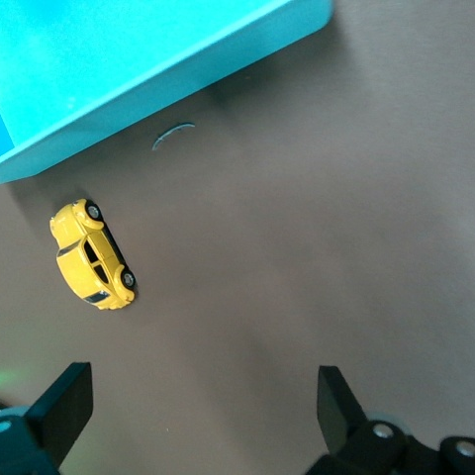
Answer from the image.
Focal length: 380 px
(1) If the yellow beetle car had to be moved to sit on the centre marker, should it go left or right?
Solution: right
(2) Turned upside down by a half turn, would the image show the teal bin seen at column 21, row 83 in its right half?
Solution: yes
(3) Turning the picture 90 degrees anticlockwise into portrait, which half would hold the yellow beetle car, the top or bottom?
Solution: bottom
